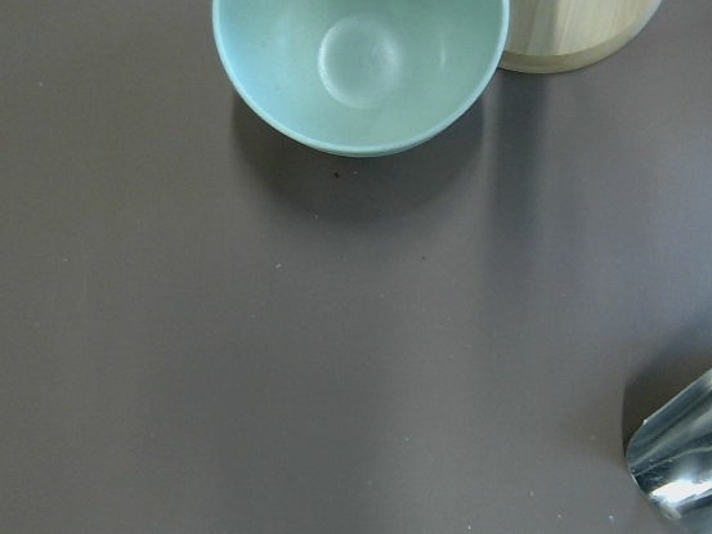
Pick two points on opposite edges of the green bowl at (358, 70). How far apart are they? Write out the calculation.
Physical size ≈ 12.1 cm
Edges: (225, 70), (493, 70)
Size in the image = 493 − 225 = 268 px
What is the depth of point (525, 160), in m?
0.325
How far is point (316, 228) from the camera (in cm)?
32.1
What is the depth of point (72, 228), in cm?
32.0
